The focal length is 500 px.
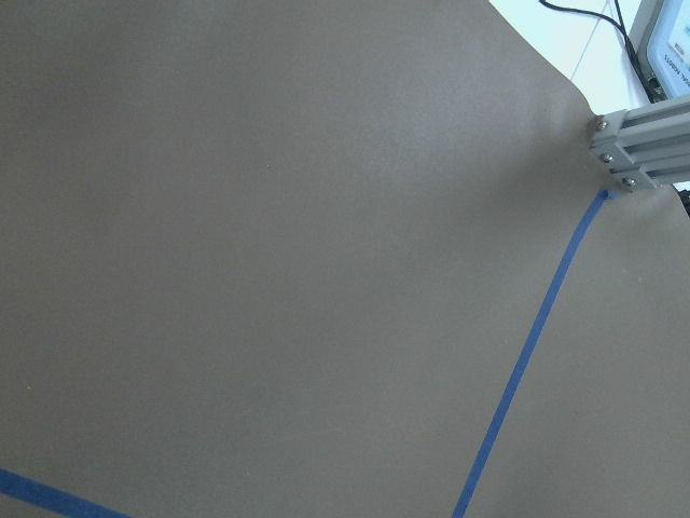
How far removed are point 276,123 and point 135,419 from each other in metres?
0.18

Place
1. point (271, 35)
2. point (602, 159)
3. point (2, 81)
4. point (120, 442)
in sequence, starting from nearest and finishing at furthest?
1. point (2, 81)
2. point (120, 442)
3. point (271, 35)
4. point (602, 159)

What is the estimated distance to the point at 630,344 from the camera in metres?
0.43

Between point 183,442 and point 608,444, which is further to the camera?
point 608,444

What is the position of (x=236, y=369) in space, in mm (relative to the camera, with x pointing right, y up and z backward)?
(-62, -62, -285)

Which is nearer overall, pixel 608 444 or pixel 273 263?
pixel 273 263

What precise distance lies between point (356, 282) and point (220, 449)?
12.6 centimetres

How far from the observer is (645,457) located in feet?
1.44

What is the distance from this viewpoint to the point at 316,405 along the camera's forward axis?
0.31 m

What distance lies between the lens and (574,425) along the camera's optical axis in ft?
1.31

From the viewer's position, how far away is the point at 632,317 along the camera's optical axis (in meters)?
0.43

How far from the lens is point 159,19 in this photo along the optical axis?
0.27 meters

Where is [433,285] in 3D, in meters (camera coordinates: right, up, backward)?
(0.061, -0.017, -0.342)

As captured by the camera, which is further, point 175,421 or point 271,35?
point 271,35

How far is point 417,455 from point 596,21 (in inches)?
20.30

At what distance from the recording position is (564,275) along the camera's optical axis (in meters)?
0.40

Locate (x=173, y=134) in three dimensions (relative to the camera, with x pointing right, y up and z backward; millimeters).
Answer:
(-92, 68, -269)

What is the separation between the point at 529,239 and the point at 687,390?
0.24m

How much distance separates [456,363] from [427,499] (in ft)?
0.31

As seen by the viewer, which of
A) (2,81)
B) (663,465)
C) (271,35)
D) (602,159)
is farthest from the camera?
(663,465)

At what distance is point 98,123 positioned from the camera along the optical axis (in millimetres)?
254

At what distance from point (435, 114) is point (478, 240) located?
9.3 cm

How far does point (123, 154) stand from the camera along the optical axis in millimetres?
259
